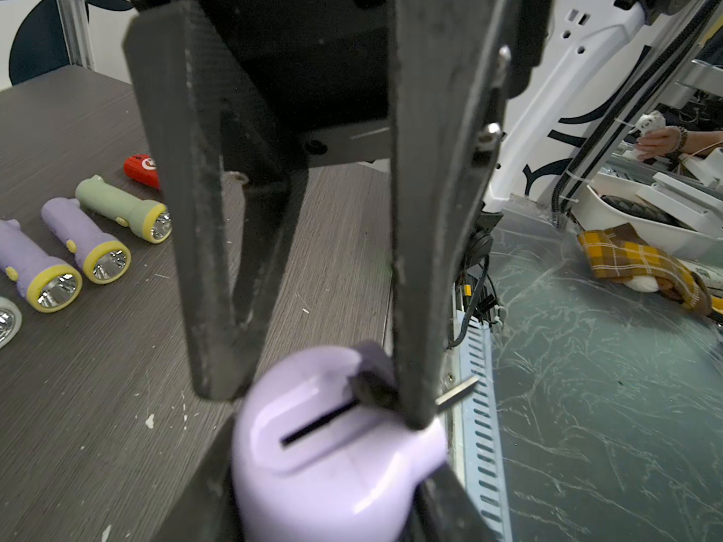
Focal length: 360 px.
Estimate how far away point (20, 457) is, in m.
0.274
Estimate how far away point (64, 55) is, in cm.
75.9
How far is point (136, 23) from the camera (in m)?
0.081
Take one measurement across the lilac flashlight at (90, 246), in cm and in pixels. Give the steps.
True size ≈ 12.4 cm
Edge pixels: (46, 202), (120, 276)
Apparent size = √((120 − 46)² + (276 − 202)²) = 105 px
